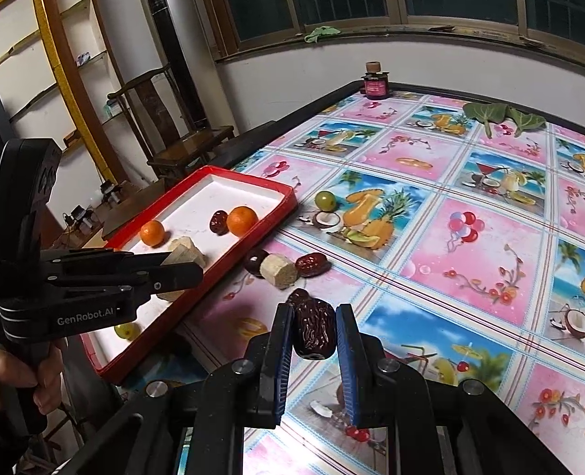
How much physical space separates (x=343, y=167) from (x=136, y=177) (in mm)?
2029

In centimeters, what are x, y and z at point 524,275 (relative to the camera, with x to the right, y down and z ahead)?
(21.3, 3.5, 19.6)

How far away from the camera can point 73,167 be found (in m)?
1.52

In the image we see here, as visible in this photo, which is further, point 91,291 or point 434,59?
point 434,59

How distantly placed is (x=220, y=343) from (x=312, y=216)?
0.585 feet

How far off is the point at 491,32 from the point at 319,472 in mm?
1521

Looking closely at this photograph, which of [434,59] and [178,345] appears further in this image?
[434,59]

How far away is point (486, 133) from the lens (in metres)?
0.38

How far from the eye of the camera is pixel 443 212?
28.0cm

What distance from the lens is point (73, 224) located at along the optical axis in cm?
151.4

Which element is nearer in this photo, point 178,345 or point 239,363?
point 239,363

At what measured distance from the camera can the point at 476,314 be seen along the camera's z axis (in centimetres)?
19.0

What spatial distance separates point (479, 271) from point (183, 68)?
6.446 feet

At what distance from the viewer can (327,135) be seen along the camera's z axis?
1.603 feet

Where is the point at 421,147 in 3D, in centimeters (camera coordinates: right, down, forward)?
(19.7, -14.0, 38.9)

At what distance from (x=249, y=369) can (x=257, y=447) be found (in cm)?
13.8

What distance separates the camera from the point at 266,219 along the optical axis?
301mm

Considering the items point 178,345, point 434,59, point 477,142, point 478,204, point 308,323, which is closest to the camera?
point 308,323

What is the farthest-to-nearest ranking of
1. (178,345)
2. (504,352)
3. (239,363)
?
1. (178,345)
2. (504,352)
3. (239,363)

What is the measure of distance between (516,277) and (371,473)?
8.14 inches

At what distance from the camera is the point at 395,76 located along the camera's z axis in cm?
118.6

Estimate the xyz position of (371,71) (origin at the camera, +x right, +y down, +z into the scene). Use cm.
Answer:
(17.3, -37.8, 54.7)

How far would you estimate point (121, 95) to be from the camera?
1359 mm
